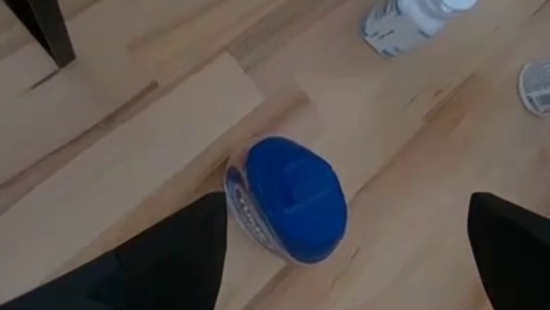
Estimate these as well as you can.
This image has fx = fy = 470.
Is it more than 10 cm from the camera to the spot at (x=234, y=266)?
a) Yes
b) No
a
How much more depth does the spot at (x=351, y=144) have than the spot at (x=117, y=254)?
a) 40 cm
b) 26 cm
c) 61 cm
b
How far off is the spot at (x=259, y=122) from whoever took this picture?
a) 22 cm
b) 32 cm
b
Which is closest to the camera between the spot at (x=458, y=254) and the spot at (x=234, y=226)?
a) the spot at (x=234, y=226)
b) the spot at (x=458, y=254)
a
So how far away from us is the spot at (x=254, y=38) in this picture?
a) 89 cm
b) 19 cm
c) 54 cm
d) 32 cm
d
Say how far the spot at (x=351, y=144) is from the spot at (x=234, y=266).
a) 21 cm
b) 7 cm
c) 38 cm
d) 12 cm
d
